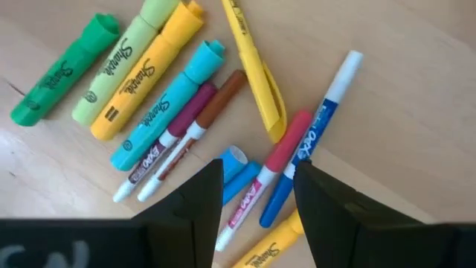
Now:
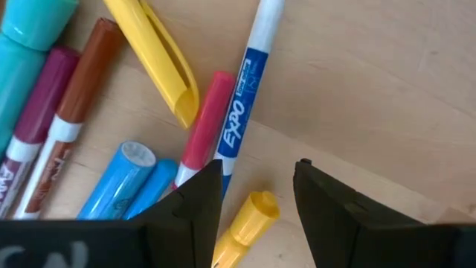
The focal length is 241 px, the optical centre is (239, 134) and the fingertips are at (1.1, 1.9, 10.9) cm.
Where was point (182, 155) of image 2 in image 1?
[266, 160]
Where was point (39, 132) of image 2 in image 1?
[181, 130]
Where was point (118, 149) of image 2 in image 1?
[227, 149]
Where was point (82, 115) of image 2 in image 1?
[209, 124]
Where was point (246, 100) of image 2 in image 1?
[318, 131]
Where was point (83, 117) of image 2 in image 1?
[209, 126]
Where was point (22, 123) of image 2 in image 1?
[174, 123]
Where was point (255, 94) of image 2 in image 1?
[324, 128]
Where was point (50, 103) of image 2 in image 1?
[192, 114]
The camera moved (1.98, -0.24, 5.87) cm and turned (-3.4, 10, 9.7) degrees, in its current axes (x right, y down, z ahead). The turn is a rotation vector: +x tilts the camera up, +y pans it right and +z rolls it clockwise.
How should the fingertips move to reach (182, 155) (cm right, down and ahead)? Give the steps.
Match in image 1: (266, 160)
Lens distortion: small
Corrected for the turn = (266, 160) rotated by (3.4, -10, -9.7) degrees = (227, 144)
Disparity in x = 227 − 182 = 45 px
Pixels from centre = 227 − 239 = -12 px
Depth = (focal length × move right − pixels from centre × move ahead) ÷ disparity = (241 × 1.98 − (-12) × 5.87) ÷ 45 = (477.18 − (-70.44)) ÷ 45 = 547.62 ÷ 45 = 12.2 cm
Right of the camera = (x − centre x) × depth ÷ focal length = (182 − 239) × 12.2 ÷ 241 = -2.9 cm
Down from the camera = (y − centre y) × depth ÷ focal length = (155 − 134) × 12.2 ÷ 241 = 1.1 cm
From the fingertips = (right, down, depth) − fingertips = (-2.9, 1.1, 12.2) − (1.1, 1.9, 10.9) = (-4.0, -0.8, 1.3) cm
Between the fingers? maybe
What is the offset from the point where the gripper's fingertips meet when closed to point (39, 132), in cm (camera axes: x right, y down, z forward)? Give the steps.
Match in image 1: (181, 130)
Lens distortion: small
Corrected for the turn = (181, 130) rotated by (3.4, -10, -9.7) degrees = (133, 129)
Disparity in x = 133 − 39 = 94 px
Pixels from centre = 133 − 239 = -106 px
Depth = (focal length × move right − pixels from centre × move ahead) ÷ disparity = (241 × 1.98 − (-106) × 5.87) ÷ 94 = (477.18 − (-622.22)) ÷ 94 = 1099.4 ÷ 94 = 11.7 cm
Right of the camera ≈ -9.9 cm
Down from the camera ≈ -0.1 cm
From the fingertips = (right, down, depth) − fingertips = (-9.9, -0.1, 11.7) − (1.1, 1.9, 10.9) = (-11.0, -2.0, 0.8) cm
Between the fingers? no
